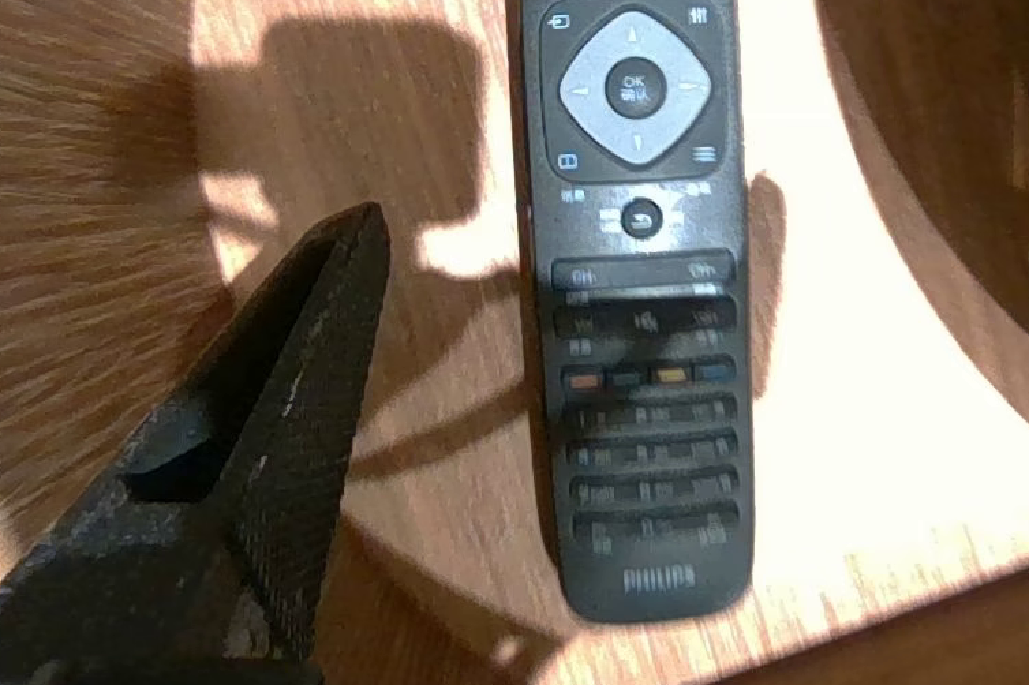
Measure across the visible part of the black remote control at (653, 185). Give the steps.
Physical size ≈ 4.7 cm
Endpoints: (529, 191), (743, 181)
Size in pixels = √((743 - 529)² + (191 - 181)²) = 214 px
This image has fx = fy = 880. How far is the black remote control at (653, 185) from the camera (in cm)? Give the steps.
Depth = focal length · physical size / size in pixels = 880 · 4.7 / 214 = 19.3 cm
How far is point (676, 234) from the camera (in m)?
0.191
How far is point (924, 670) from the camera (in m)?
0.211
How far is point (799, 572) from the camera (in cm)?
23.0
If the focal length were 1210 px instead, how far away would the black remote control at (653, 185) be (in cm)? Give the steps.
Depth = focal length · physical size / size in pixels = 1210 · 4.7 / 214 = 26.6 cm
